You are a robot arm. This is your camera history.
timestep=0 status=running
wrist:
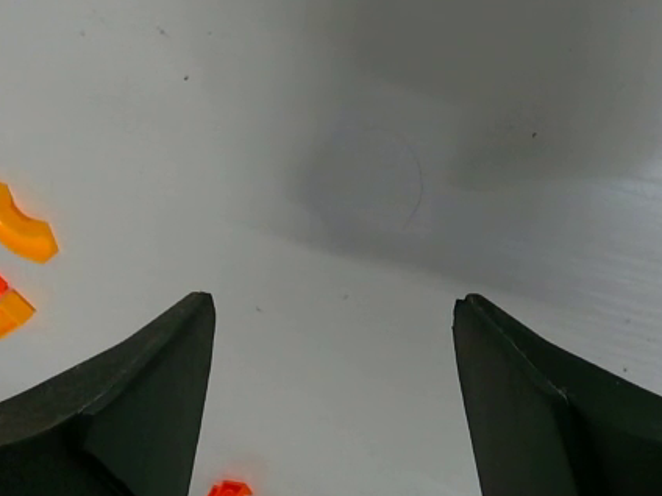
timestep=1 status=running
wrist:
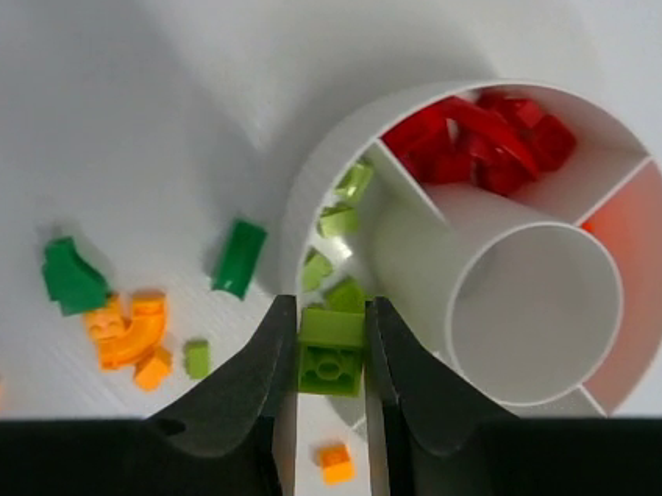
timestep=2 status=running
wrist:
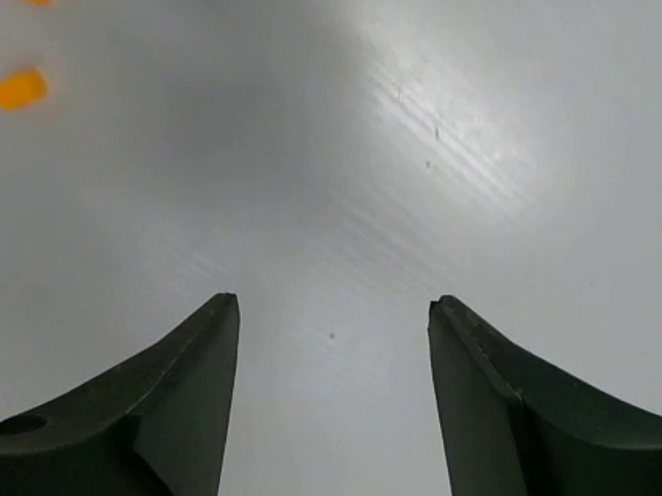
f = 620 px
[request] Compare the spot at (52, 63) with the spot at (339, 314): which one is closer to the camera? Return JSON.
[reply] {"value": "spot at (52, 63)"}
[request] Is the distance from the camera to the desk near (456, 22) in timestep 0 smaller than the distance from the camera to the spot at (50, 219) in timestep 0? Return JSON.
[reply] {"value": true}
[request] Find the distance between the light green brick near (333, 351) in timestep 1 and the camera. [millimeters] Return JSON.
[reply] {"value_mm": 143}
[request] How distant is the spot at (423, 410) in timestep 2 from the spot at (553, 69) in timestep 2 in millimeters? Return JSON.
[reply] {"value_mm": 177}
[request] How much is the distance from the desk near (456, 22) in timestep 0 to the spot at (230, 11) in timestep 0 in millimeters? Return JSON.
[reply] {"value_mm": 62}
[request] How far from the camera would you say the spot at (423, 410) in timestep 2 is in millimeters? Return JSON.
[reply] {"value_mm": 317}
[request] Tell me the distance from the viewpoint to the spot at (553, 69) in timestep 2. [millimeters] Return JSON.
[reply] {"value_mm": 256}
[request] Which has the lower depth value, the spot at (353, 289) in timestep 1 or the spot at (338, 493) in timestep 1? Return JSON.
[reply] {"value": "spot at (353, 289) in timestep 1"}
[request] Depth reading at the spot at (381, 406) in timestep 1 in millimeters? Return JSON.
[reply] {"value_mm": 87}
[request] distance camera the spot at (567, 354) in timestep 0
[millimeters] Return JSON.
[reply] {"value_mm": 101}
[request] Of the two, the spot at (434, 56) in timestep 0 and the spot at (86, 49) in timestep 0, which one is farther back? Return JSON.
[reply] {"value": "spot at (86, 49) in timestep 0"}
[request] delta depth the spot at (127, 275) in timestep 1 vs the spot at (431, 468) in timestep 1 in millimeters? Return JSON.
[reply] {"value_mm": 240}
